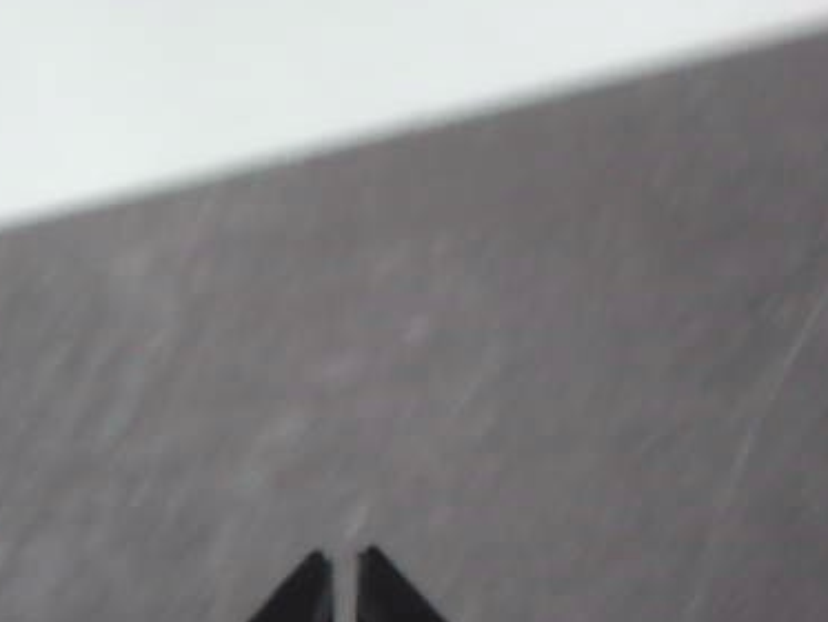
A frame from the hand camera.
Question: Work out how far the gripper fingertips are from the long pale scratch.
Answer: around 37.9 centimetres

